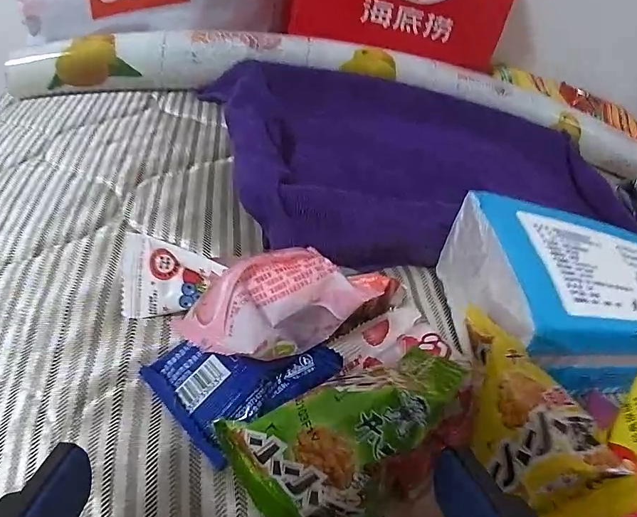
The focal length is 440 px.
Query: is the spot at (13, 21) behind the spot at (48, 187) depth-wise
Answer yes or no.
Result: Yes.
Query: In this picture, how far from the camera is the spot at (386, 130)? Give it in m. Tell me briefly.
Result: Somewhere near 0.362 m.
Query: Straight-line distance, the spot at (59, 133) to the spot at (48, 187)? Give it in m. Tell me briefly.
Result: Approximately 0.078 m.
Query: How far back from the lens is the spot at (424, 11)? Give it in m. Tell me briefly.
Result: Around 0.387 m.
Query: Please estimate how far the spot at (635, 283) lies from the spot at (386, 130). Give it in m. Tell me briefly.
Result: It's about 0.235 m.
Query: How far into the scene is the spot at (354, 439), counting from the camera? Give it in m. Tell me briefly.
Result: That's 0.107 m.
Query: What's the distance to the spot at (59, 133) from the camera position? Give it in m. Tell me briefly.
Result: 0.290 m, roughly.
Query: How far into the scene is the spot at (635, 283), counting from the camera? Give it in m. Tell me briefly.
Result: The spot at (635, 283) sits about 0.192 m away.
